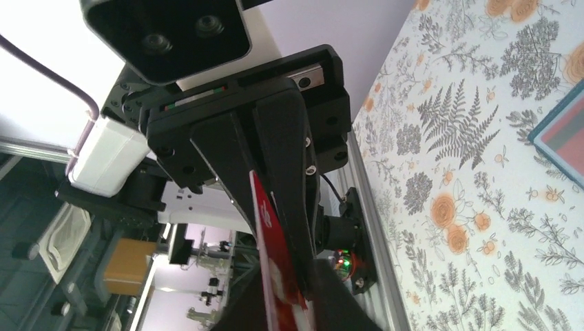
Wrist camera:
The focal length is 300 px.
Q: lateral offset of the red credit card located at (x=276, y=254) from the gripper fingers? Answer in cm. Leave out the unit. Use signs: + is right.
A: -0.7
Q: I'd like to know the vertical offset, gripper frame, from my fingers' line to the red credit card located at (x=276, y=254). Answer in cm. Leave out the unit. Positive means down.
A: -1.1
